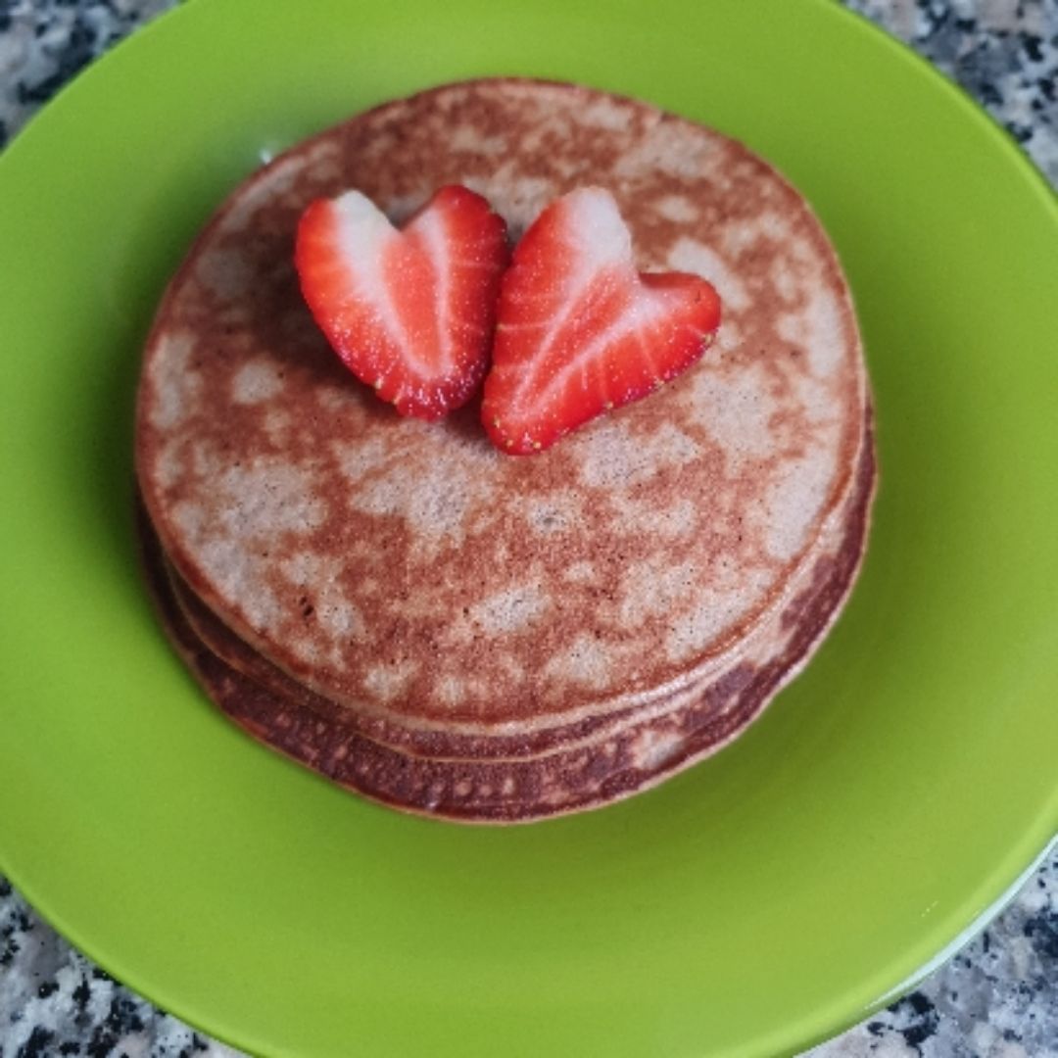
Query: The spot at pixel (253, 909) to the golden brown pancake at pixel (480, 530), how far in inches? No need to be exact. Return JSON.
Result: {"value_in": 3}
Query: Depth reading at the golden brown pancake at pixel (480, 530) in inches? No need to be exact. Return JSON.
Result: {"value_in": 13}
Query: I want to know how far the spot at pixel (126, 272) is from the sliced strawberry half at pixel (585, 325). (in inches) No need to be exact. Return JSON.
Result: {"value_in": 4}
